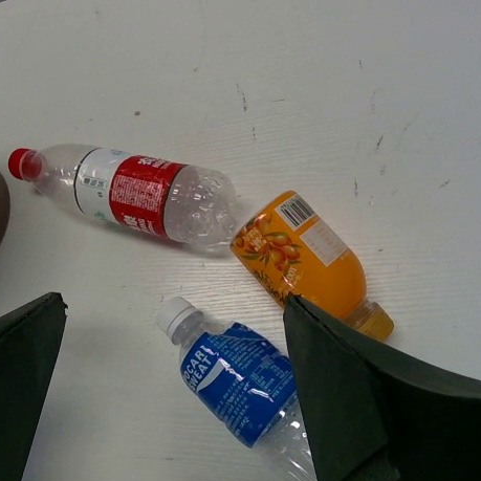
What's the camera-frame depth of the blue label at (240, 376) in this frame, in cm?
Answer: 26.0 centimetres.
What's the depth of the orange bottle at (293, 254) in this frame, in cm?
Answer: 26.1 centimetres.
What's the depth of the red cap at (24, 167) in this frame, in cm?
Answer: 39.1 centimetres.
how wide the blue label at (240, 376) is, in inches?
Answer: About 2.7 inches.
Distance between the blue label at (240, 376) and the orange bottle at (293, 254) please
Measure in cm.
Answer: Close to 8.5 centimetres.
